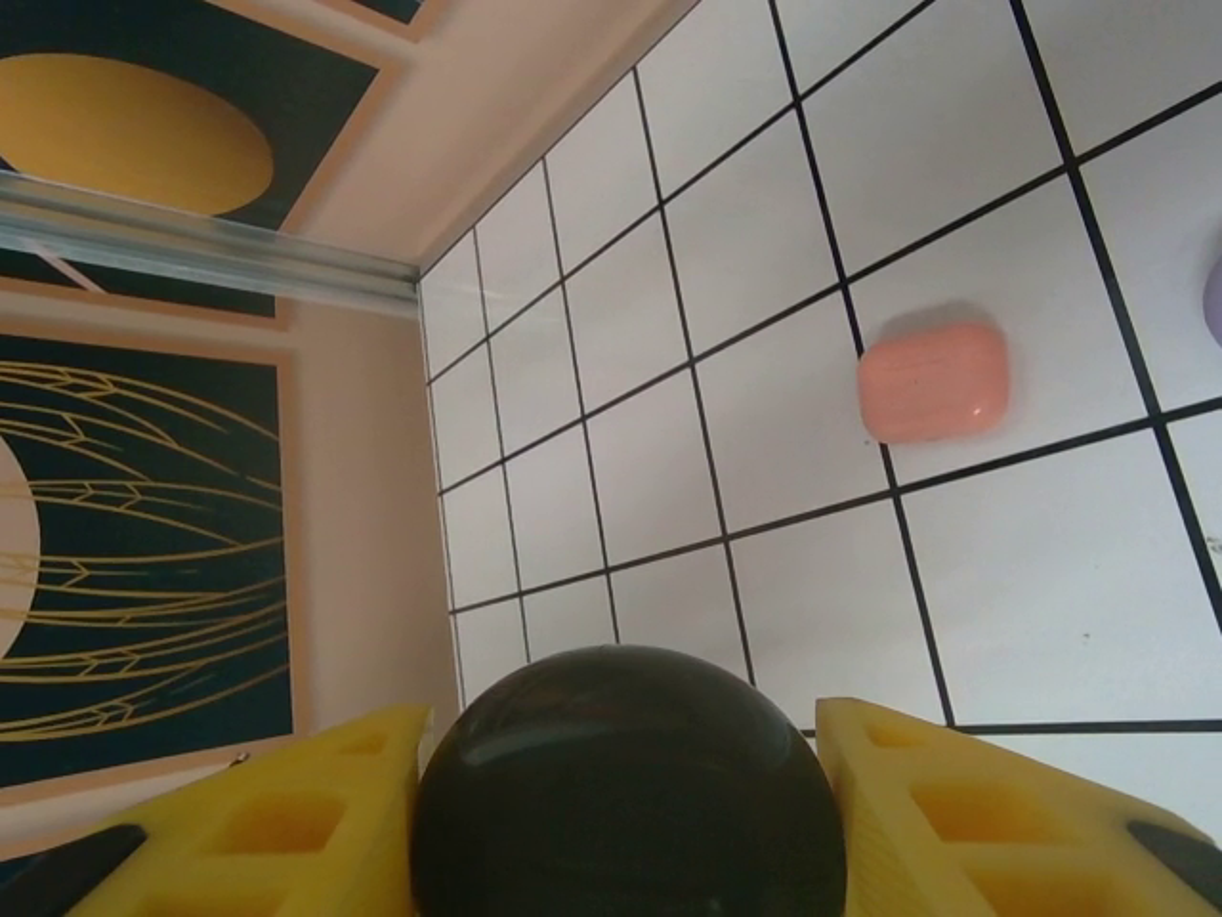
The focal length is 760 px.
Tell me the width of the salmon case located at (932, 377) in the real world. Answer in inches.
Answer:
Side to side, the width of the salmon case located at (932, 377) is about 2.2 inches.
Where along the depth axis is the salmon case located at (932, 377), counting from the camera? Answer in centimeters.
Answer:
Measured from the camera, the salmon case located at (932, 377) is 29.6 centimeters away.
